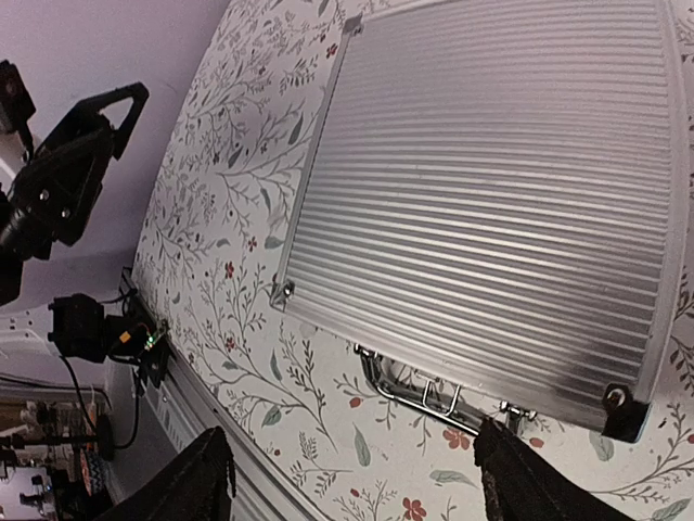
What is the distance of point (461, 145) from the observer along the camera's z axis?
0.155 meters

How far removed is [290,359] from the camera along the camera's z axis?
29.4 cm

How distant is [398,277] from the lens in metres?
0.167

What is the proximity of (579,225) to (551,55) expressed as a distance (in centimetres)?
7.8

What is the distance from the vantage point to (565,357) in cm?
11.3

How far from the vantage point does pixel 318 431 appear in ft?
0.862

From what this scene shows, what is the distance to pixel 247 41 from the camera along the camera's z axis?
1.525 ft

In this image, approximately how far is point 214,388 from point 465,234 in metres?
0.327

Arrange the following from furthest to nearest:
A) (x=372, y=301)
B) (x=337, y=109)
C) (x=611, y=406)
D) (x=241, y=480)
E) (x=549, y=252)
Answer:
(x=241, y=480) → (x=337, y=109) → (x=372, y=301) → (x=549, y=252) → (x=611, y=406)

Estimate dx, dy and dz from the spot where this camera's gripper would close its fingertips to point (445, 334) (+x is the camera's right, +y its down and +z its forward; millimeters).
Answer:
(38, -21, 53)

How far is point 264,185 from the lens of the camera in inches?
14.15

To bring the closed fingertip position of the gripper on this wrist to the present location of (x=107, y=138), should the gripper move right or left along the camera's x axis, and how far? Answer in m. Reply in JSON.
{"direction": "left", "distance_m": 0.154}

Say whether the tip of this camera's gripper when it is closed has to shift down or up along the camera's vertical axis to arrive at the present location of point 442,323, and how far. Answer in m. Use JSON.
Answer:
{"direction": "up", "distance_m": 0.025}

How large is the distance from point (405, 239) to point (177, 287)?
0.391 m

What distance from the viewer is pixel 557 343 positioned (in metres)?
0.116

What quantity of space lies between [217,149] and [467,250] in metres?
0.398

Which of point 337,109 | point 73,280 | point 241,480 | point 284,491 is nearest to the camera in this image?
point 337,109

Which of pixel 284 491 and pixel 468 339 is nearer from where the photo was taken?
pixel 468 339

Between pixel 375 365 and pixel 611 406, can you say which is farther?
pixel 375 365

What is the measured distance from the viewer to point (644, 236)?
0.101 m

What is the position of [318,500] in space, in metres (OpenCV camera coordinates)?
(-0.024, 0.192, 0.250)

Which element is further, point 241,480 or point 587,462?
point 241,480

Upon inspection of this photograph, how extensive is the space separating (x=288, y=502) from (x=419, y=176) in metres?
0.282

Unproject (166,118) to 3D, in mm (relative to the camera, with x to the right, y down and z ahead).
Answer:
(-358, -274, 630)

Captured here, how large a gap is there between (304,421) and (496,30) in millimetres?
292

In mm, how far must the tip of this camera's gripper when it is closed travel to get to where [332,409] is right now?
175

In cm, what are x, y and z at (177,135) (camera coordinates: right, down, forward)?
(-29.9, -21.5, 57.3)
